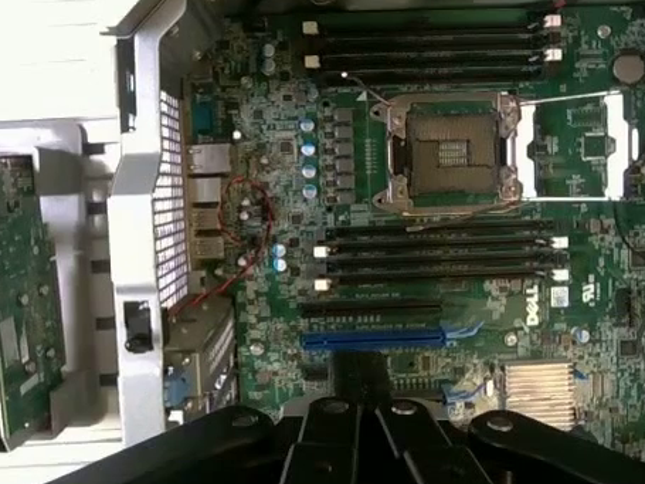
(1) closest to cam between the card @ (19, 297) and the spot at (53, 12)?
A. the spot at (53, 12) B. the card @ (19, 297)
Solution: B. the card @ (19, 297)
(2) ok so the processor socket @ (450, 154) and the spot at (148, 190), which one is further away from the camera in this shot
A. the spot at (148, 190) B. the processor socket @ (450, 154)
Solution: B. the processor socket @ (450, 154)
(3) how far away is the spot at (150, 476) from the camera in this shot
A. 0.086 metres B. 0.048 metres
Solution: A. 0.086 metres
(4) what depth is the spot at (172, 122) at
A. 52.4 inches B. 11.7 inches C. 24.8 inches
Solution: B. 11.7 inches
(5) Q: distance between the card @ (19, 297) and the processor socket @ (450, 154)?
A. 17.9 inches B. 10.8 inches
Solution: B. 10.8 inches
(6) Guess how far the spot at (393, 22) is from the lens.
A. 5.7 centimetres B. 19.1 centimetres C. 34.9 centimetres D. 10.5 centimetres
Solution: C. 34.9 centimetres
